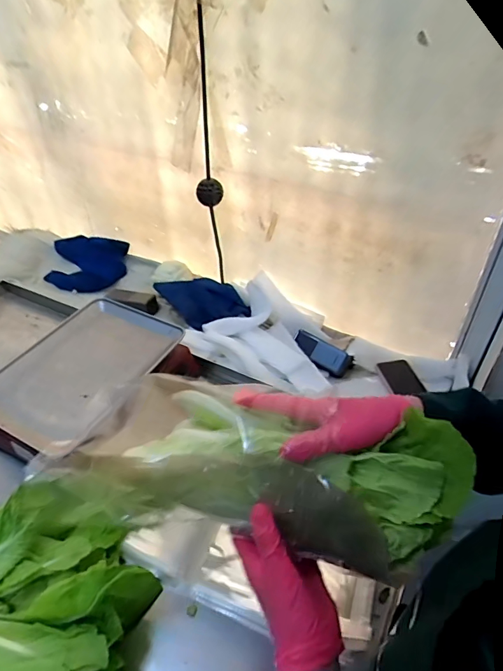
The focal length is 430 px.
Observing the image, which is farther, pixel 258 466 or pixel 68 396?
pixel 68 396

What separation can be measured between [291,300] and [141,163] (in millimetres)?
500

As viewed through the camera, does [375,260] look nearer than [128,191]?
Yes

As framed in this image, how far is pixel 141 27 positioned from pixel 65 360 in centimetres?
65.7

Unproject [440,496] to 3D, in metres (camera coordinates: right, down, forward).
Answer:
(0.159, 0.135, 0.358)

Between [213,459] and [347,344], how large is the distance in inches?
25.99

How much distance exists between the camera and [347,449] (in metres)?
0.386

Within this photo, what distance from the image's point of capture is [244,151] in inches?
34.88

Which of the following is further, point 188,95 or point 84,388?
point 188,95

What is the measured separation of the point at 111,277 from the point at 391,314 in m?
0.750

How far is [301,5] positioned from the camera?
710 millimetres

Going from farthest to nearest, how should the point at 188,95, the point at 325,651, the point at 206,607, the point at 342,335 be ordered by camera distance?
the point at 342,335 → the point at 188,95 → the point at 206,607 → the point at 325,651

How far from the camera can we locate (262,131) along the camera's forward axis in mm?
840

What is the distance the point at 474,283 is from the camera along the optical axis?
83.2 centimetres

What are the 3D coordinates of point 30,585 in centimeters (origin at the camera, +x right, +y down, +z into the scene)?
(-28.4, 32.2, 54.9)

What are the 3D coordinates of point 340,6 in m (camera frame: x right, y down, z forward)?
(0.142, -0.522, 0.676)

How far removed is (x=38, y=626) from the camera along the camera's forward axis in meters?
0.492

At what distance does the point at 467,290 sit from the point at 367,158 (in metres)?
0.324

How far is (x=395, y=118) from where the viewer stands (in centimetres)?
74.8

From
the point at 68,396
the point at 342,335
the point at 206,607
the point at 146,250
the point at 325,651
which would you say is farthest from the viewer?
the point at 146,250

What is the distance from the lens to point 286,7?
0.720 meters

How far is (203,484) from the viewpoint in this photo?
1.337ft

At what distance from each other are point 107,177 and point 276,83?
21.37 inches
